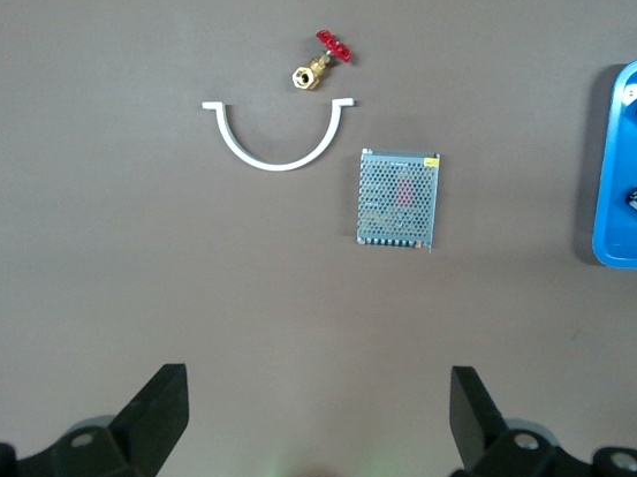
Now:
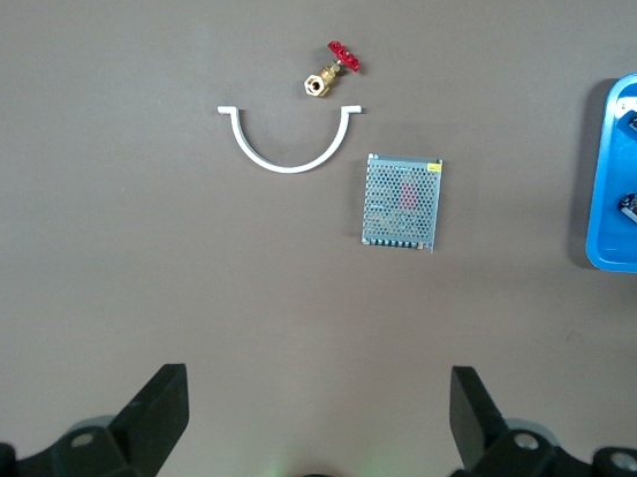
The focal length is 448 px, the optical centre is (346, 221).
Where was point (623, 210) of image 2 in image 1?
[632, 203]
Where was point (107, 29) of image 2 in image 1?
[85, 22]
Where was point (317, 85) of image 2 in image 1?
[306, 78]
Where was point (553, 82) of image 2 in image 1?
[556, 69]
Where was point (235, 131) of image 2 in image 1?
[221, 128]
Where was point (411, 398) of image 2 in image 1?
[411, 400]
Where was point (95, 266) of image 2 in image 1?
[82, 270]
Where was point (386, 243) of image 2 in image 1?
[382, 242]
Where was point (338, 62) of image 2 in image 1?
[327, 53]
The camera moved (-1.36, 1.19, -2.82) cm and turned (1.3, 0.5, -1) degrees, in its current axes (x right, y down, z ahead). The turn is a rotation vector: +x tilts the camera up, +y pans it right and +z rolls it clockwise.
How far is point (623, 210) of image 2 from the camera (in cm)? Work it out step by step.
Same point in image 1: (632, 203)
Lens distortion: small
Corrected for the turn = (632, 203) rotated by (-1.3, -0.5, 1) degrees = (627, 218)
Shift in y = 218 - 210 = 8 px, too small to triangulate
Estimated depth: about 60.8 cm
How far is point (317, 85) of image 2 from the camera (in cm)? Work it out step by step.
Same point in image 1: (306, 78)
Lens distortion: small
Corrected for the turn = (306, 78) rotated by (-1.3, -0.5, 1) degrees = (305, 88)
Shift in x = 305 - 317 = -12 px
Pixels from centre = 305 - 346 = -41 px
Depth = (focal length * move right - pixels from centre * move ahead) / shift = (448 * (-1.36) - (-41) * (-2.82)) / (-12) = (-609.28 - 115.62) / (-12) = -724.9 / (-12) = 60.4 cm
